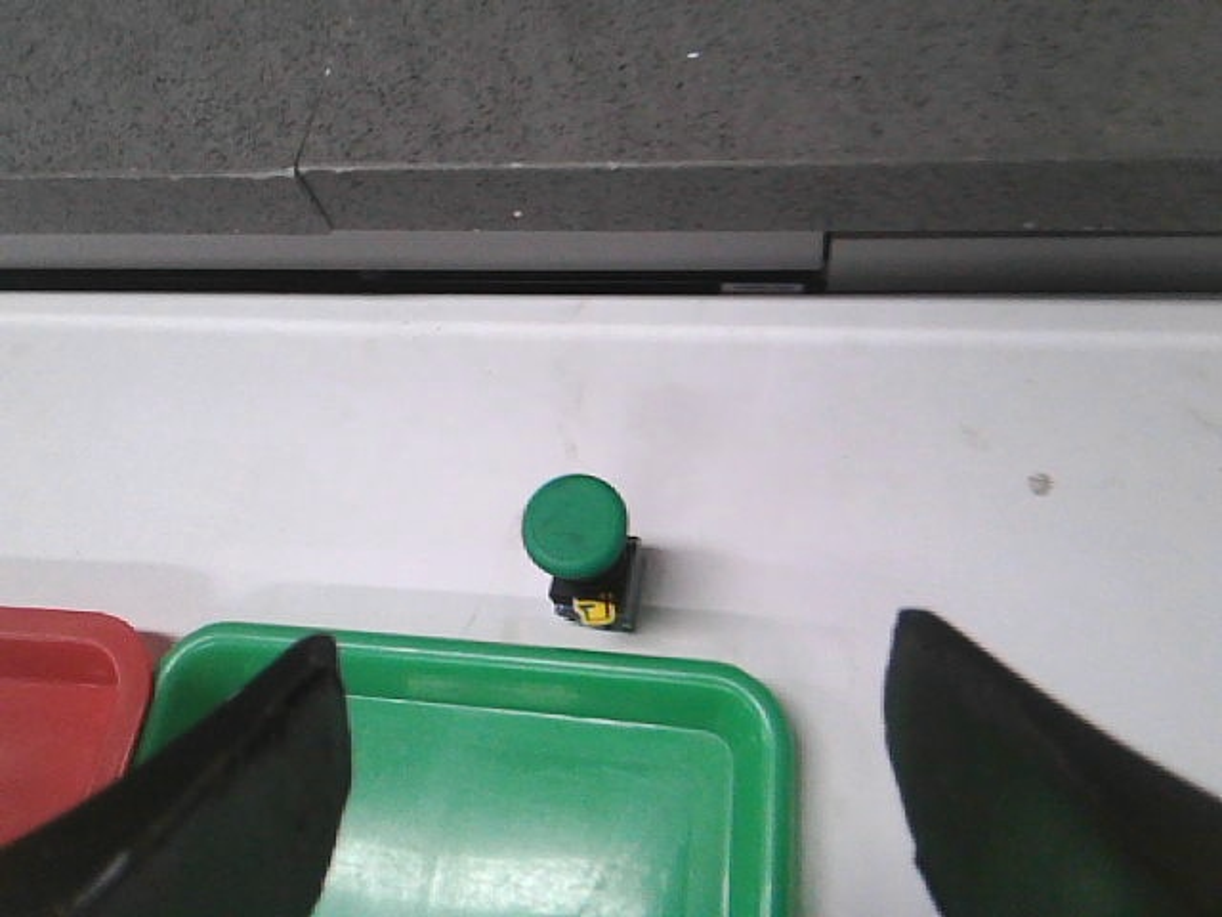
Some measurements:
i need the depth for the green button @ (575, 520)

~31.8 cm.

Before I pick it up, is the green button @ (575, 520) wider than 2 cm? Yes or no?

Yes.

